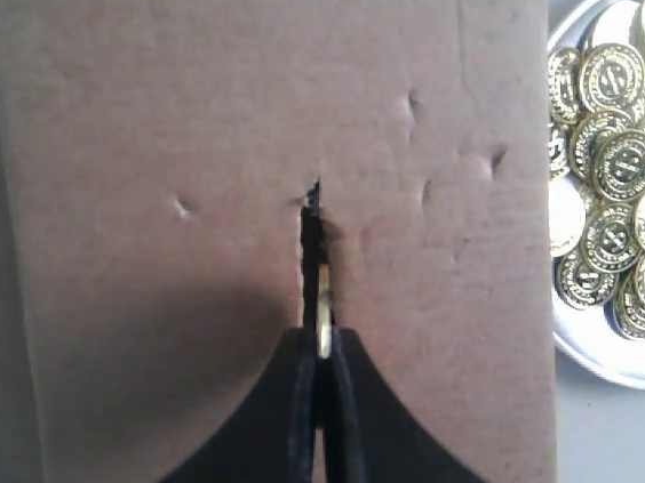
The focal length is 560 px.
The distance between the lens and the brown box at 186,131 is 13 cm.
In camera coordinates, the point at 512,166 has a depth of 15 cm.
Of the point at 114,349 and the point at 337,473, the camera is closer to the point at 337,473.
From the lens, the point at 328,256 is about 14 cm away.
Relative to the camera, the point at 4,404 sits at a depth of 23 cm.
Between the point at 619,238 and the point at 37,314, the lens is nearest to the point at 37,314.
